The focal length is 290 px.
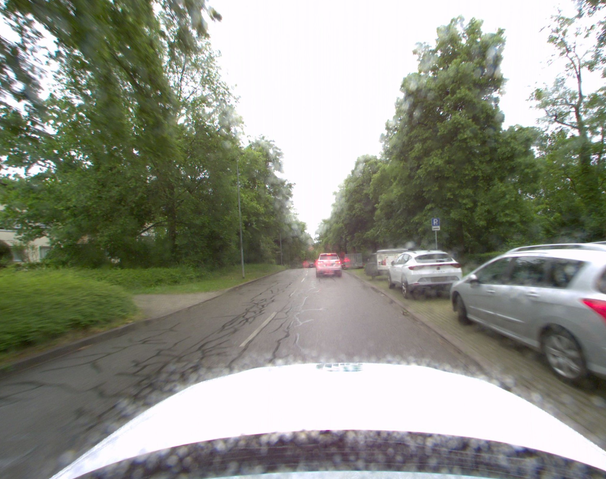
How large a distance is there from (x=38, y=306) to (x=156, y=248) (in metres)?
11.1

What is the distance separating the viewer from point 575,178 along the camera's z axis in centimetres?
1966

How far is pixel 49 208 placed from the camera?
634 inches

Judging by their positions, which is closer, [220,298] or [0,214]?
[220,298]

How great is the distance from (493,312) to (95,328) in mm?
8349

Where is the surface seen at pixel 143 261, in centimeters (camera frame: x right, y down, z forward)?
(-1034, 147, 2049)

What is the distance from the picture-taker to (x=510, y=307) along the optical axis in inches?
150

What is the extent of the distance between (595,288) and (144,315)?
9588mm

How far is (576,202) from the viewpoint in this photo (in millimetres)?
18522

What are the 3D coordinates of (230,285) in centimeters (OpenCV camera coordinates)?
(-389, 248, 1639)

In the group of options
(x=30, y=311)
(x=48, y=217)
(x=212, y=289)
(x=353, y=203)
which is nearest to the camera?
(x=30, y=311)

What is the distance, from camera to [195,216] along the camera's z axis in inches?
824

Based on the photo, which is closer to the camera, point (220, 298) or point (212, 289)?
point (220, 298)

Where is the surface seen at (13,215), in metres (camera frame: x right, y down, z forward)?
(-16.10, -1.29, 18.45)

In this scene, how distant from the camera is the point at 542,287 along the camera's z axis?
326 centimetres

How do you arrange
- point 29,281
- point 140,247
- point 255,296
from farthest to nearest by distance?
point 140,247 > point 255,296 > point 29,281

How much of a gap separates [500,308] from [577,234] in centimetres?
2119

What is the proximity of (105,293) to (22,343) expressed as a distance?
8.71 ft

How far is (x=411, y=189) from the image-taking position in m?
17.1

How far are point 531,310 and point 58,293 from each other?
31.6ft

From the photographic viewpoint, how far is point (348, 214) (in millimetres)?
40985

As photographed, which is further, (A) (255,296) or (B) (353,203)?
(B) (353,203)

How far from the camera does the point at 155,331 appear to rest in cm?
711
